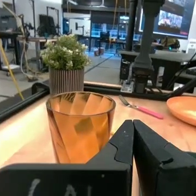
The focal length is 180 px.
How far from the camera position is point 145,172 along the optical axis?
0.237ft

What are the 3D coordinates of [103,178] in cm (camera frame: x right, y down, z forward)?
(0.1, 1.6, 3.5)

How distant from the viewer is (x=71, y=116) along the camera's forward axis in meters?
0.197

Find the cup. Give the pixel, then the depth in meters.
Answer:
[80,132], 0.204 meters

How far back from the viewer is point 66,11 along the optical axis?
16.999 ft

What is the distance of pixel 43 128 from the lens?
47.4 centimetres

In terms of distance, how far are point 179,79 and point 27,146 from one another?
872 millimetres

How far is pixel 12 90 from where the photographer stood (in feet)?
10.976

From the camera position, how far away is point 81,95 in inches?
10.41

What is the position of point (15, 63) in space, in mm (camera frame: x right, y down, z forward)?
(-2058, -855, 4642)

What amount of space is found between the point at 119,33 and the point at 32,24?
2374 mm

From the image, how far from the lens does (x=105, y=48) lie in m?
5.307

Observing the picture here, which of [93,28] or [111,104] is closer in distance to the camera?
[111,104]

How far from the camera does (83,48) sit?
66.9 centimetres

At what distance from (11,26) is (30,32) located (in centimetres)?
59.5

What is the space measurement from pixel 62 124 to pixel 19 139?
0.272 meters

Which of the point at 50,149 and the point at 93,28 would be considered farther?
the point at 93,28

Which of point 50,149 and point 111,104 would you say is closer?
point 111,104
